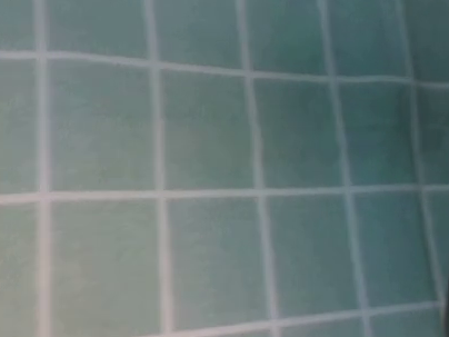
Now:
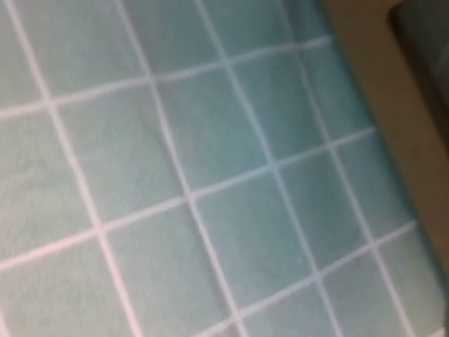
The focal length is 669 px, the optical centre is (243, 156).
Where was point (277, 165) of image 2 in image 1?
out of view
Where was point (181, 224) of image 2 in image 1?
[413, 203]
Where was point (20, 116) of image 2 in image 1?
[311, 78]
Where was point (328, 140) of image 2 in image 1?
out of view
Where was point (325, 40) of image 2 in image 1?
out of view
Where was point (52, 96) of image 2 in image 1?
[336, 71]
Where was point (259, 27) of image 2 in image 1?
out of view
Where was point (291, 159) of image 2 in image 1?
out of view
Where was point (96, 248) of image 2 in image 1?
[344, 197]
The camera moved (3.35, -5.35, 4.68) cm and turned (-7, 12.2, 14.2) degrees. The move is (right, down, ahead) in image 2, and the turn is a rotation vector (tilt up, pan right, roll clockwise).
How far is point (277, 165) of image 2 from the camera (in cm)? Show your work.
Same point in image 1: out of view, so can't triangulate
Estimated depth ≈ 29.8 cm
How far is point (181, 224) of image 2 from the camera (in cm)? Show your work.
Same point in image 1: (413, 203)
Lens distortion: small
Without the rotation = (413, 203) rotated by (7, -12.2, -14.2) degrees = (265, 97)
Shift in y = 97 - 224 = -127 px
Pixels from centre = 97 - 156 = -59 px
Depth = (focal length * move down - pixels from centre * move ahead) / shift = (669 * (-5.35) - (-59) * 4.68) / (-127) = (-3579.15 - (-276.12)) / (-127) = -3303.03 / (-127) = 26.0 cm
